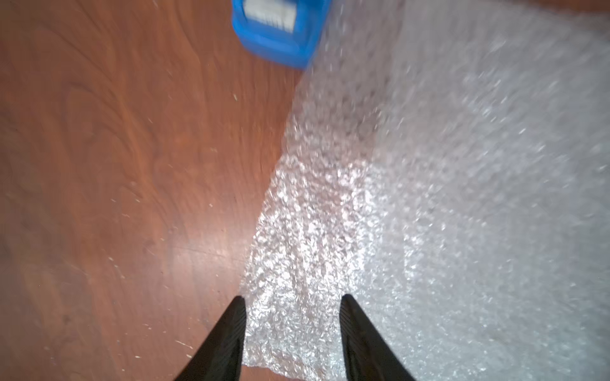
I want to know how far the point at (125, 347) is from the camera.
~22 cm
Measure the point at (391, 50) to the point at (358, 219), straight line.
~11 cm
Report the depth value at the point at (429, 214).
~16 cm
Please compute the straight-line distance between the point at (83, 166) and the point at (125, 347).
~18 cm
